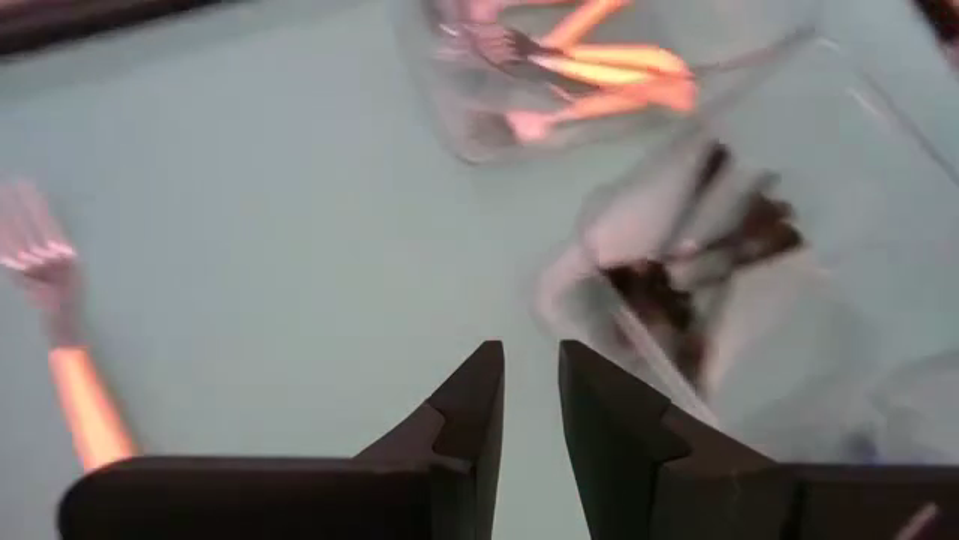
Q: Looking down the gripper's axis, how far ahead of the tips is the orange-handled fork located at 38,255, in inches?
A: 6 inches
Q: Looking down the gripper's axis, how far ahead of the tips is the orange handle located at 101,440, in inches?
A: 4 inches
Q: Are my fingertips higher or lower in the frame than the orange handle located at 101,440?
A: higher
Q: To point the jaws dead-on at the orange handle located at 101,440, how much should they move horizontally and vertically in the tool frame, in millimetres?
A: 194 millimetres to the left and 98 millimetres down
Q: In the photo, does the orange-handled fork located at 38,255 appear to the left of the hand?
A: yes
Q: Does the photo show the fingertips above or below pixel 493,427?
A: above
